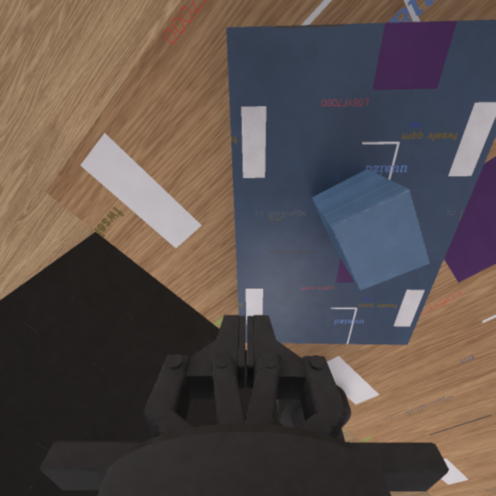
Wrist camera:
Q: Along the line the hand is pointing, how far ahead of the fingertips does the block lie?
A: 3.6cm.
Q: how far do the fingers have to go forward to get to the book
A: 8.8cm.
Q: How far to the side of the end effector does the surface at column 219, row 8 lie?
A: Left 1.6cm.
